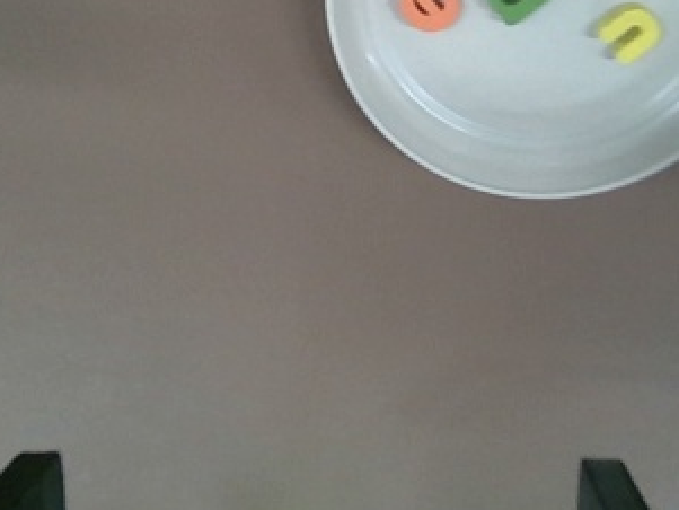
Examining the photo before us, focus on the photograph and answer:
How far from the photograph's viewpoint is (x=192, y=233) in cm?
47.2

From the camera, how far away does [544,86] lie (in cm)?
40.3

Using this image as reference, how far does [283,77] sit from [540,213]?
14.9 centimetres

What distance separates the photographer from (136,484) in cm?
59.1

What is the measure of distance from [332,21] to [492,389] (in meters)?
0.253

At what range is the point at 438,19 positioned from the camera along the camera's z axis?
0.381m

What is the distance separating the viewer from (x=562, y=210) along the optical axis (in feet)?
1.463

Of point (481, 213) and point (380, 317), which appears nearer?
point (481, 213)

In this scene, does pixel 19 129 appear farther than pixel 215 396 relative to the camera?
No

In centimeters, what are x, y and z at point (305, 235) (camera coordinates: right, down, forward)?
(-1.7, -1.1, 46.8)

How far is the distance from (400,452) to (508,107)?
0.246 metres

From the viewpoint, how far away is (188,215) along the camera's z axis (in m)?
0.466

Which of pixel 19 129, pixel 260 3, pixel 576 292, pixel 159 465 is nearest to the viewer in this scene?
pixel 260 3

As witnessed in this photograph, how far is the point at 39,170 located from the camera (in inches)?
17.95

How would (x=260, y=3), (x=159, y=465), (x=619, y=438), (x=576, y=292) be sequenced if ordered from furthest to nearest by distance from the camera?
(x=159, y=465) → (x=619, y=438) → (x=576, y=292) → (x=260, y=3)

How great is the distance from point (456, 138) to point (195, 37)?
0.436 ft

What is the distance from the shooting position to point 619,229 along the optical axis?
1.475 ft

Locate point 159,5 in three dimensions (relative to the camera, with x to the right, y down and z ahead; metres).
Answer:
(-0.083, -0.115, 0.398)

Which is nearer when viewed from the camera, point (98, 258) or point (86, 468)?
point (98, 258)

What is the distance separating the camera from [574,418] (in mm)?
530

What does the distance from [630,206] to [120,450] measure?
348 mm

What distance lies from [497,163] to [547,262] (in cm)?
7.5

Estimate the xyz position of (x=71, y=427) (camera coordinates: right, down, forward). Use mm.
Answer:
(-165, 105, 564)
